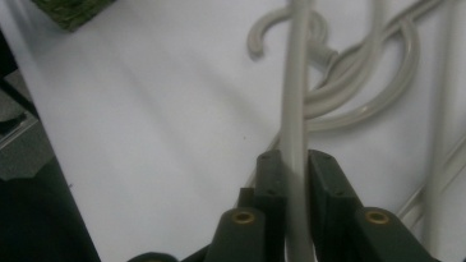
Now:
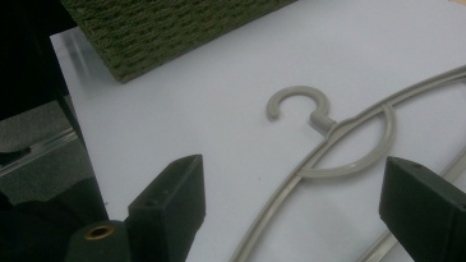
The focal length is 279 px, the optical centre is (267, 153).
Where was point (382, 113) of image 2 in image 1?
[399, 32]
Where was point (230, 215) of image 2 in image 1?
[214, 187]
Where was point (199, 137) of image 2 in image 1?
[169, 91]
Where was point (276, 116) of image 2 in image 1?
[260, 53]
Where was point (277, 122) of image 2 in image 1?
[263, 59]
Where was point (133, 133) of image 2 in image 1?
[92, 95]
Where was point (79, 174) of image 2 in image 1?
hidden
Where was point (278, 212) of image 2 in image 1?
hidden
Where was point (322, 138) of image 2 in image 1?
[320, 76]
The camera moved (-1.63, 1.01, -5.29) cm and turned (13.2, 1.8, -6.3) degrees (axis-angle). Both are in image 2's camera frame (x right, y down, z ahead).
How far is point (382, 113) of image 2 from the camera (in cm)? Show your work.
Match in image 1: (399, 32)
Lens distortion: small
Without the rotation = (399, 32) rotated by (-13.2, -1.8, 6.3) degrees = (389, 117)
Disparity in x = 389 − 382 = 7 px, too small to triangulate
Depth ≈ 27.8 cm
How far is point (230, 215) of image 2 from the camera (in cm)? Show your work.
Match in image 1: (214, 187)
Lens distortion: small
Without the rotation = (214, 187) rotated by (-13.2, -1.8, 6.3) degrees = (194, 249)
Disparity in x = 194 − 230 = -36 px
Pixels from centre = 194 − 267 = -73 px
Depth = (focal length × move right − pixels from centre × move ahead) / disparity = (279 × (-1.63) − (-73) × (-5.29)) / (-36) = (-454.77 − 386.17) / (-36) = -840.94 / (-36) = 23.4 cm
